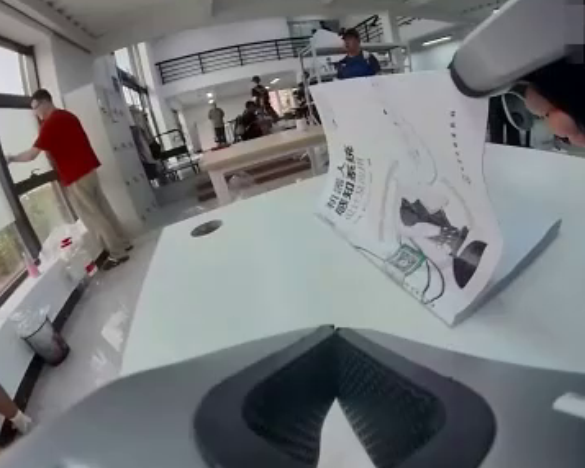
> Give me the range from the camera to point <510, 341>.
A: 1.0 inches B: 4.5 inches C: 2.7 inches D: 1.6 inches
B
> For this image, determine the depth of point <230, 161>.
A: 12.9 inches B: 52.3 inches C: 26.0 inches D: 105.4 inches
B
> What distance separates point <233, 2> from the camera?
A: 115.0 inches B: 229.5 inches C: 458.1 inches
A
